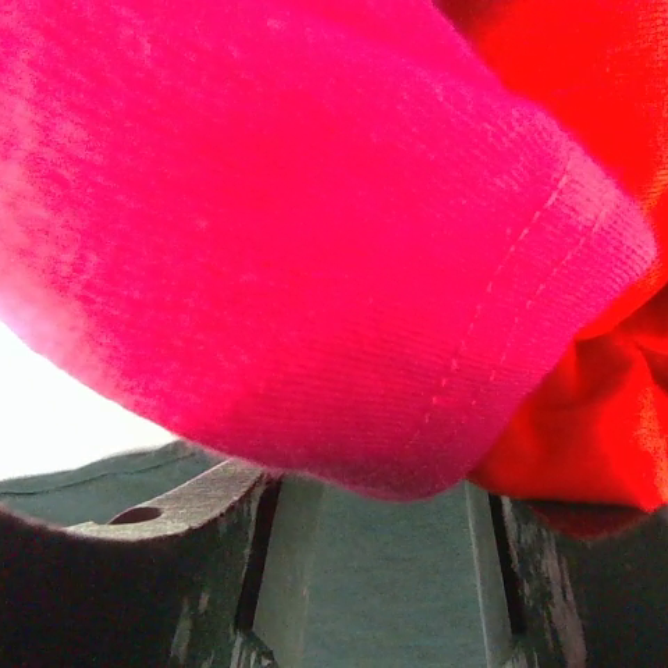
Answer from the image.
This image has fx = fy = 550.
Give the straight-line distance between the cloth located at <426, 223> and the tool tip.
Around 10.2 cm, I'd say.
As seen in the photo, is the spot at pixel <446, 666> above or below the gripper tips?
In the photo, the spot at pixel <446, 666> is below the gripper tips.
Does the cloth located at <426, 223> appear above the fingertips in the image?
Yes.
